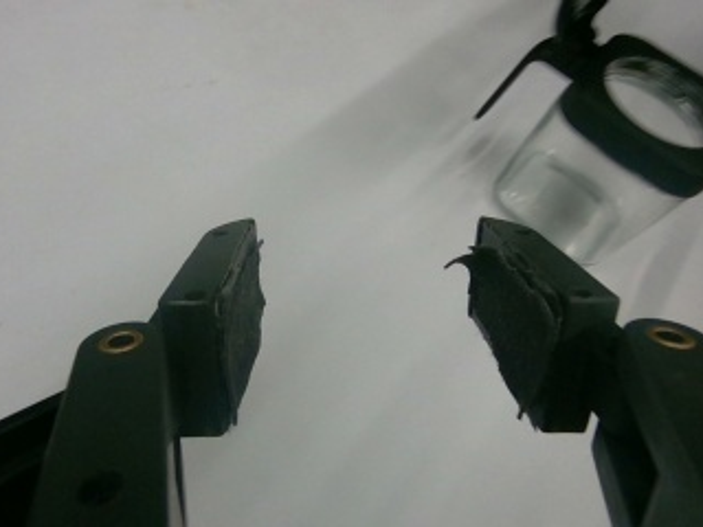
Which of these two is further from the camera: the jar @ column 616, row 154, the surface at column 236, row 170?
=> Probably the surface at column 236, row 170.
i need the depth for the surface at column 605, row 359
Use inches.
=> Somewhere near 3.1in.
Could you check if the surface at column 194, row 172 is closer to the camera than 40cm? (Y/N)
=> Y
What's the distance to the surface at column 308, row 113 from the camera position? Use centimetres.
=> 27.6cm or so.
